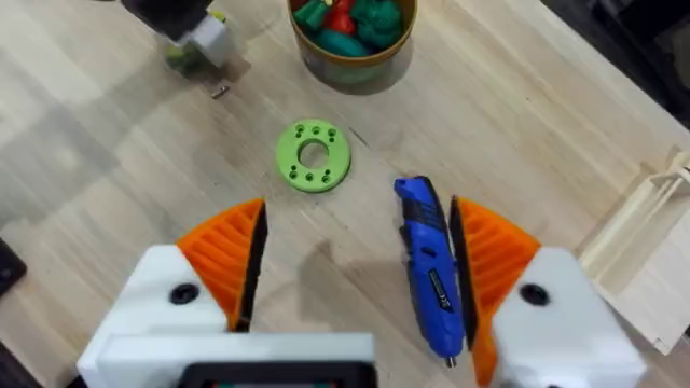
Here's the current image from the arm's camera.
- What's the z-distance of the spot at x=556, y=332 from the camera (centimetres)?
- Roughly 11.2 centimetres.
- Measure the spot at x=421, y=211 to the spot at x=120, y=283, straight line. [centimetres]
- Roughly 35.6 centimetres.
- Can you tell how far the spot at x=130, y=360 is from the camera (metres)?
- Roughly 0.103 metres.
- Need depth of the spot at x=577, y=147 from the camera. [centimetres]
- Roughly 50.9 centimetres.
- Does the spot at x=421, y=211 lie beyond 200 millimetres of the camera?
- Yes.
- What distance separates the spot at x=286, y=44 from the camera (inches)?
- Roughly 20.1 inches.
